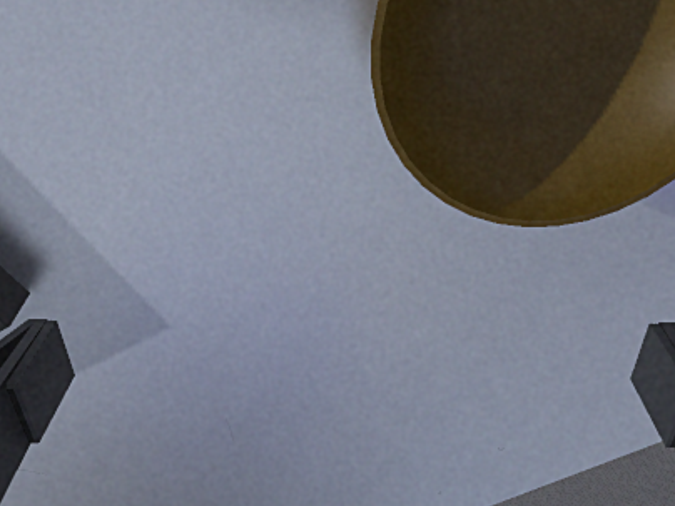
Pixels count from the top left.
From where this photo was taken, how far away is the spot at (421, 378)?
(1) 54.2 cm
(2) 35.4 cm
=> 2
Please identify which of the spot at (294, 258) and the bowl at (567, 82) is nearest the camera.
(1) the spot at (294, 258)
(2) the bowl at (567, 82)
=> 2
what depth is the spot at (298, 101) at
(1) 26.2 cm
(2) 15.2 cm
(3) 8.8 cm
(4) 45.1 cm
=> 1
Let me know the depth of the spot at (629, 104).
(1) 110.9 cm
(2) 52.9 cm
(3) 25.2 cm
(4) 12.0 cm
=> 3
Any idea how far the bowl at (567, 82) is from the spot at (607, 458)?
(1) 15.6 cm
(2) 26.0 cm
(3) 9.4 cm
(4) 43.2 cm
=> 2
